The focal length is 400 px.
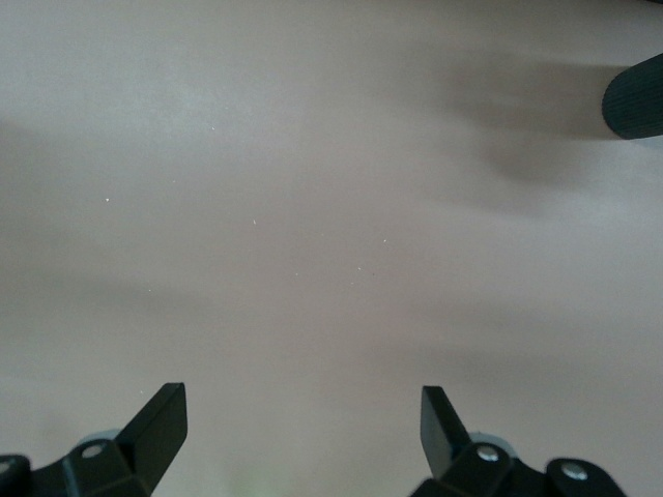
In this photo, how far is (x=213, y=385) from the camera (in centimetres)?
63.3

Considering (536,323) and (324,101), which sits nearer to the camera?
(324,101)

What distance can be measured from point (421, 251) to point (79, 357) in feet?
1.84

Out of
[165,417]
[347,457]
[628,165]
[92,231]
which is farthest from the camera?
[347,457]

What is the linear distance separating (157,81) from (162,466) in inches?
22.20

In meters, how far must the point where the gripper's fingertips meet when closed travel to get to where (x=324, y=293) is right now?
0.44

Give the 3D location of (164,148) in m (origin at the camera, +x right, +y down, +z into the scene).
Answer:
(-0.245, -0.146, 0.574)

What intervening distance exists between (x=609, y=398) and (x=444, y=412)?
64.6cm

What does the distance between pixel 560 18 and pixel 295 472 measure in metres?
0.78

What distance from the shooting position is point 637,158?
0.55 meters

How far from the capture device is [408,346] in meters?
0.61

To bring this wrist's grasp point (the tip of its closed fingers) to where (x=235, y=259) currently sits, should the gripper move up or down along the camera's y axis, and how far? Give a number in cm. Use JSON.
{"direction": "up", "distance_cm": 4.6}

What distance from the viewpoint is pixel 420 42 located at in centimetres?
53.8

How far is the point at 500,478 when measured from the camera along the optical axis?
0.312ft

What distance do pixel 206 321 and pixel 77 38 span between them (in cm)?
44.1

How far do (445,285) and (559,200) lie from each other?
0.656 ft

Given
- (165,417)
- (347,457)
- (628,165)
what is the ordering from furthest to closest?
(347,457), (628,165), (165,417)

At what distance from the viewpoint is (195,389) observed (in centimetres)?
63.5

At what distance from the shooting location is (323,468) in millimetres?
649

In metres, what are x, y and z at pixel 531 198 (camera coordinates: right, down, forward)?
(0.281, -0.074, 0.566)

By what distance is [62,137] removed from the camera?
0.58 m

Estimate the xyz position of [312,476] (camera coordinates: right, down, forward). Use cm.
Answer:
(-3.6, 37.2, 65.2)

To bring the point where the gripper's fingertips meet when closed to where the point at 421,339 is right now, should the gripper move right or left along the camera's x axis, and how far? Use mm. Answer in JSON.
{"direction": "right", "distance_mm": 142}

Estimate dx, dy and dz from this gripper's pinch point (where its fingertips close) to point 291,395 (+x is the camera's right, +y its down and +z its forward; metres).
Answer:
(-0.056, 0.169, 0.466)

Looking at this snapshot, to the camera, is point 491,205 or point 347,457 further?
point 347,457

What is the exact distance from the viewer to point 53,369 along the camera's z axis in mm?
638
